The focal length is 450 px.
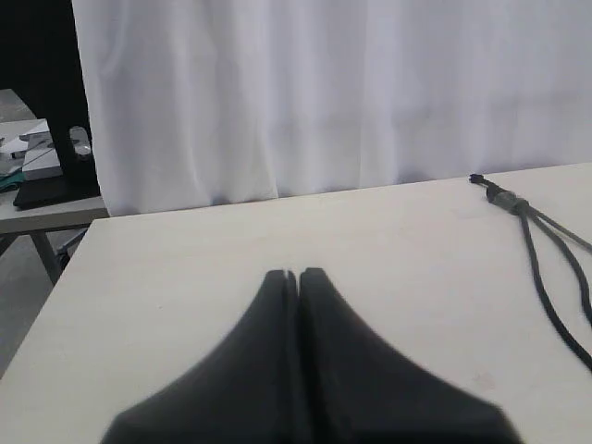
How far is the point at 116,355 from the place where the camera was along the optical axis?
424mm

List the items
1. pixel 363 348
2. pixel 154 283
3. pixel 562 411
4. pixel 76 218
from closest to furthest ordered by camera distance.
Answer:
pixel 363 348 → pixel 562 411 → pixel 154 283 → pixel 76 218

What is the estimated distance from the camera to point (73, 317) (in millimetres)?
479

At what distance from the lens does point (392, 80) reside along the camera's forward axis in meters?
0.67

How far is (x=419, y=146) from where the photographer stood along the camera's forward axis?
2.368ft

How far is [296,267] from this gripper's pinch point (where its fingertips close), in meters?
0.42

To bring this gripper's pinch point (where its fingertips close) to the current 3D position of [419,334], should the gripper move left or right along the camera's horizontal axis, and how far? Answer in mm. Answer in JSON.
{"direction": "right", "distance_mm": 114}

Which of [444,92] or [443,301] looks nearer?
[443,301]

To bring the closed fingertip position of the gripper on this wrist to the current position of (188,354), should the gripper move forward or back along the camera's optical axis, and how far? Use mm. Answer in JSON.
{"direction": "forward", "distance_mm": 298}

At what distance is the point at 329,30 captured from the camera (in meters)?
0.62

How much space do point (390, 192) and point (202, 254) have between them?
30.9 centimetres

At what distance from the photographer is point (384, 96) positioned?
0.67m

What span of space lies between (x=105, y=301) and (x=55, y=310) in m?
0.05

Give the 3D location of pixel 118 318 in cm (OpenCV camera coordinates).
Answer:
(-18.1, 12.1, 47.2)

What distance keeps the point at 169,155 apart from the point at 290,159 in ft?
0.59

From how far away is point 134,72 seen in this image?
609 millimetres

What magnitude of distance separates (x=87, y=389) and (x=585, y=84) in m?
0.78

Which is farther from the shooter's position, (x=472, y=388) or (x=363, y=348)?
(x=472, y=388)

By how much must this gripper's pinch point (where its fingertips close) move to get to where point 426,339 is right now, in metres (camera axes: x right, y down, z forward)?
(0.118, 0.093, 0.296)

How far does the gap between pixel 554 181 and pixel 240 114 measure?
1.595 ft

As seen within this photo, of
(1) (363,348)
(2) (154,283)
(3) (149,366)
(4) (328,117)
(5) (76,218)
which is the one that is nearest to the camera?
(1) (363,348)

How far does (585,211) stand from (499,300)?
25.4 cm

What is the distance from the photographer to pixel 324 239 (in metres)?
0.59

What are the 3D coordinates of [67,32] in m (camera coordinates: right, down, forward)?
(-0.341, -0.253, 0.690)

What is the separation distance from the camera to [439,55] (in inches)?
26.12

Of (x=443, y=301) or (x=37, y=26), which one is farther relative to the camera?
(x=37, y=26)

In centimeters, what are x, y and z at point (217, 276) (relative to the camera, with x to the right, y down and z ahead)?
(-8.9, 8.7, 53.0)
